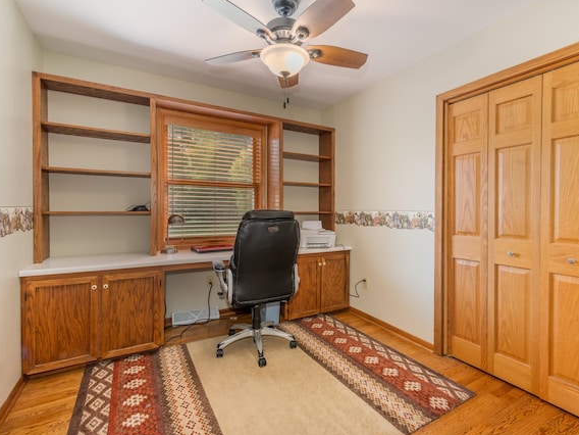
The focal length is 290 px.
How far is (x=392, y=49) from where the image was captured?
2.33 metres

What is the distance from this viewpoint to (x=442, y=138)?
2295mm

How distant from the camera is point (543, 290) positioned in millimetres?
1733

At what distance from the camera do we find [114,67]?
2.72 metres

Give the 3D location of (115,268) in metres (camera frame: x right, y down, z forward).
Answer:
(-1.28, 0.37, 2.22)

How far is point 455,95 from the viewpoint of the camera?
2.19m

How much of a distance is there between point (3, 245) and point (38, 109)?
3.56ft

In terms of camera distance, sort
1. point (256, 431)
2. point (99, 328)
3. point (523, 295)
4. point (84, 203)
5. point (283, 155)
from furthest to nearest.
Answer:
point (283, 155) > point (84, 203) > point (99, 328) > point (523, 295) > point (256, 431)

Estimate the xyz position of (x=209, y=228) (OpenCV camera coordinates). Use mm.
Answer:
(-862, 117, 3218)

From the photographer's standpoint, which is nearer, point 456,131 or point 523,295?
point 523,295

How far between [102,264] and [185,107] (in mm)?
1571

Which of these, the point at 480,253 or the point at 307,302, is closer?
the point at 480,253

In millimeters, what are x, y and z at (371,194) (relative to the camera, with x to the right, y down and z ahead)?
(865, -240, 3048)

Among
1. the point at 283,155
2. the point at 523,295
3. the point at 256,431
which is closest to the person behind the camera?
the point at 256,431

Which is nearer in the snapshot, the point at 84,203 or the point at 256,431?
the point at 256,431

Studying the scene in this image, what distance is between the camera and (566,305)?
1.65 meters

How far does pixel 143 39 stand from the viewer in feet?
7.48

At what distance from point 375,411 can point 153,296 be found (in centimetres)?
178

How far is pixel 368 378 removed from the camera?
199 centimetres

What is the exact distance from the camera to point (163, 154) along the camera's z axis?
9.69ft

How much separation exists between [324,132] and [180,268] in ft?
7.64

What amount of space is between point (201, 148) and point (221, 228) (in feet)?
2.88

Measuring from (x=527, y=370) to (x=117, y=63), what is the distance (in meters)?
3.94
